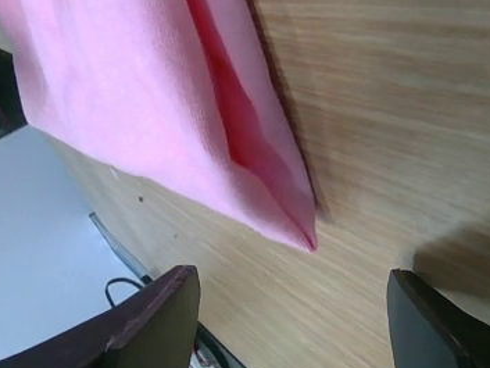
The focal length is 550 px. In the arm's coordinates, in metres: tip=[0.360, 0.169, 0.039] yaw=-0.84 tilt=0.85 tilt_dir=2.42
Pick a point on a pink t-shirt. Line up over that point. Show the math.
Pink t-shirt: pixel (132, 71)
Where the gripper would land: (358, 222)
Error right in the image ≈ -0.059 m
Error up in the image ≈ 0.035 m
Image right, in the arm's axes = (cos(yaw), sin(yaw)) = (cos(-0.84), sin(-0.84)) = (0.667, -0.745)
Image up, in the arm's axes = (-sin(yaw), cos(yaw)) = (0.745, 0.667)
Move = error right * image right + error up * image up = -0.059 * (0.667, -0.745) + 0.035 * (0.745, 0.667) = (-0.013, 0.067) m
Goal = tip + move = (0.360, 0.169) + (-0.013, 0.067) = (0.347, 0.236) m
Length of the move = sqrt((-0.013)^2 + 0.067^2) = 0.068 m
Already lined up (within 0.02 m)? 0.068 >= 0.02, so no
